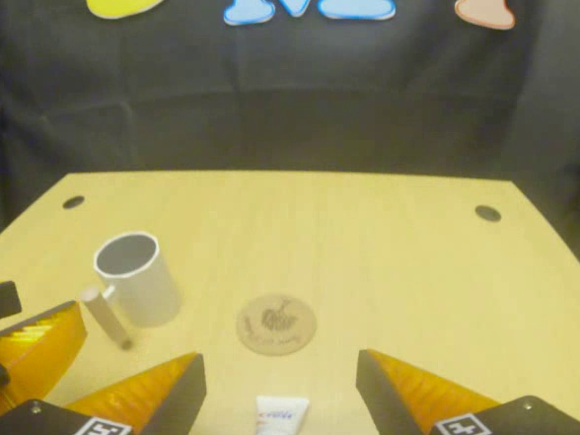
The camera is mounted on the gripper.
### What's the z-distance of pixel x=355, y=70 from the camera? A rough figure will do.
56 centimetres

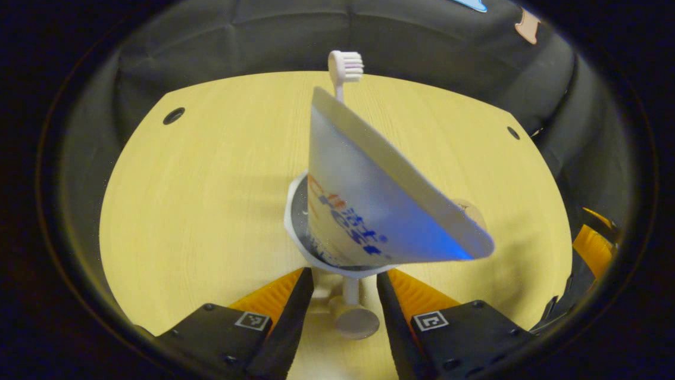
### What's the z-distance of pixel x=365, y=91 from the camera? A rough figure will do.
34 centimetres

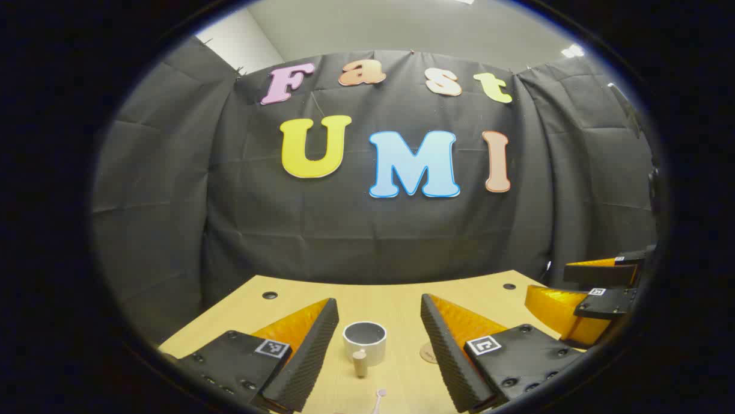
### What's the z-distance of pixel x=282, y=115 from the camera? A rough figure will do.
72 centimetres

